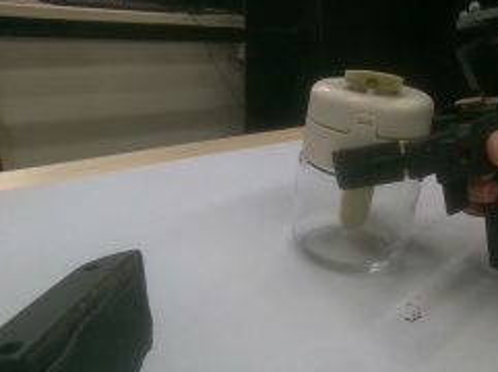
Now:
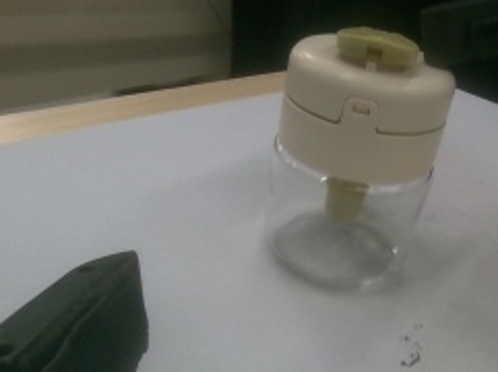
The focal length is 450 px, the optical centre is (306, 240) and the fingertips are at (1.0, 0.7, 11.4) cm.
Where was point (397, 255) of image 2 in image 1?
[399, 245]
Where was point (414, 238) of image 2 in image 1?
[414, 240]
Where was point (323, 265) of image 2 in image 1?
[340, 254]
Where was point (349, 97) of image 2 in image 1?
[355, 113]
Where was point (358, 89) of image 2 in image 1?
[362, 107]
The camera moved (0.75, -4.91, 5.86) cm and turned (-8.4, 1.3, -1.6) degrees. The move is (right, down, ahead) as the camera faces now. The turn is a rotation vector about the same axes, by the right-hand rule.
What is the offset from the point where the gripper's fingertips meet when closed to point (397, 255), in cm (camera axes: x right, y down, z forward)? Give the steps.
Same point in image 1: (399, 245)
Lens distortion: small
Corrected for the turn = (399, 245) rotated by (8.4, -1.3, 1.6) degrees = (390, 181)
Disparity in y = 181 - 255 = -74 px
Pixels from centre = 181 - 240 = -59 px
Depth = (focal length * move down - pixels from centre * move ahead) / disparity = (450 * (-4.91) - (-59) * 5.86) / (-74) = (-2209.5 - (-345.74)) / (-74) = -1863.76 / (-74) = 25.2 cm
Right of the camera = (x - centre x) * depth / focal length = (397 - 306) * 25.2 / 450 = 5.1 cm
Down from the camera = (y - centre y) * depth / focal length = (255 - 240) * 25.2 / 450 = 0.8 cm
From the fingertips = (right, down, depth) - fingertips = (5.1, 0.8, 25.2) - (1.0, 0.7, 11.4) = (4.1, 0.1, 13.8) cm
Between the fingers? no
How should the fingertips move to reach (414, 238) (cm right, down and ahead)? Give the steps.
Same point in image 1: (414, 240)
Lens distortion: small
Corrected for the turn = (414, 240) rotated by (8.4, -1.3, 1.6) degrees = (405, 177)
Disparity in y = 177 - 238 = -61 px
Pixels from centre = 177 - 240 = -63 px
Depth = (focal length * move down - pixels from centre * move ahead) / disparity = (450 * (-4.91) - (-63) * 5.86) / (-61) = (-2209.5 - (-369.18)) / (-61) = -1840.32 / (-61) = 30.2 cm
Right of the camera = (x - centre x) * depth / focal length = (414 - 306) * 30.2 / 450 = 7.2 cm
Down from the camera = (y - centre y) * depth / focal length = (238 - 240) * 30.2 / 450 = -0.1 cm
From the fingertips = (right, down, depth) - fingertips = (7.2, -0.1, 30.2) - (1.0, 0.7, 11.4) = (6.2, -0.8, 18.8) cm
Between the fingers? no
